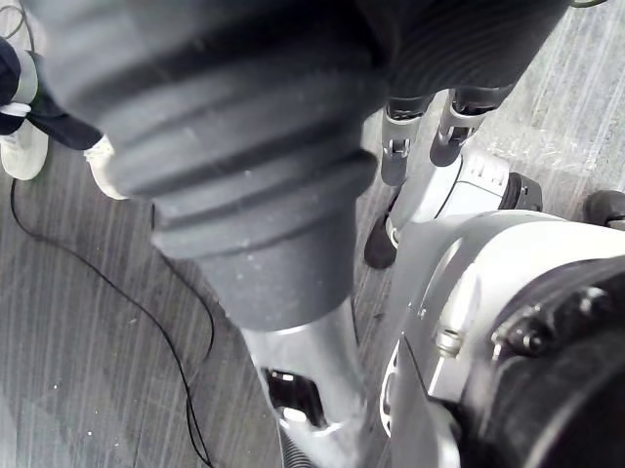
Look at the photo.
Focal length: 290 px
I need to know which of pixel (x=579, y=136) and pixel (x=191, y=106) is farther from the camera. pixel (x=579, y=136)
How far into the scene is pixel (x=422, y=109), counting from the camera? 0.138 meters
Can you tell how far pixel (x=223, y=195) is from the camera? 0.054 meters
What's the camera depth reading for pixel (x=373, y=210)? 0.607 meters
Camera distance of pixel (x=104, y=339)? 0.822 meters
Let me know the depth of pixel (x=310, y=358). 0.072 meters
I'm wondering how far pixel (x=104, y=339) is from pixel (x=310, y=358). 0.967 meters
